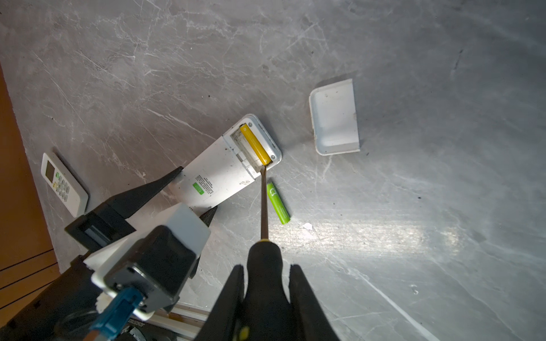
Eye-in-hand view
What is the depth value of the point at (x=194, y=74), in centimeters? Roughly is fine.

23 cm or so.

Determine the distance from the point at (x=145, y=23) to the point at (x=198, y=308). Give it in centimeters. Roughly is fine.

It's about 38 cm.

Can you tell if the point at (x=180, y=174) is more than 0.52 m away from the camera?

Nope.

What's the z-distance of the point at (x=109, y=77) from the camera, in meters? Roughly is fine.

I'd say 0.29 m.

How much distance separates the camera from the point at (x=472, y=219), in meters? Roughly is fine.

Roughly 0.15 m from the viewpoint.

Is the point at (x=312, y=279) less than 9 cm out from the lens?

Nope.

